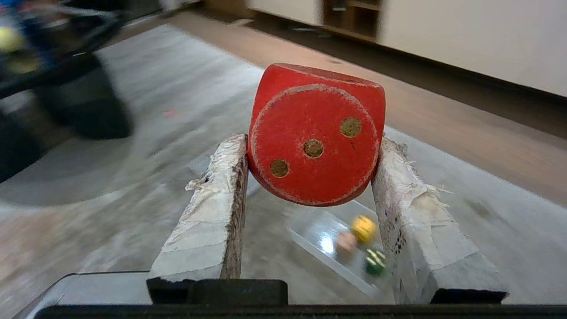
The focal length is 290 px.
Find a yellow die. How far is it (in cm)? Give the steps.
Pixel: (363, 227)
Edge pixels: (353, 221), (373, 237)
Size in the image = √((373 − 353)² + (237 − 221)²) = 26 px
True size ≈ 6.3 cm
Distance from the camera = focal length × true size / size in the image = 290 × 6.3 / 26 = 70.3 cm
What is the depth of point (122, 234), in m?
0.859
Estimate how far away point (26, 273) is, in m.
0.804
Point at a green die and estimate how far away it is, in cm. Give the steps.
Pixel: (374, 255)
Edge pixels: (373, 275), (377, 250)
Size in the image = √((377 − 373)² + (275 − 250)²) = 25 px
True size ≈ 6.0 cm
Distance from the camera = focal length × true size / size in the image = 290 × 6.0 / 25 = 69.6 cm
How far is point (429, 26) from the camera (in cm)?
110.0
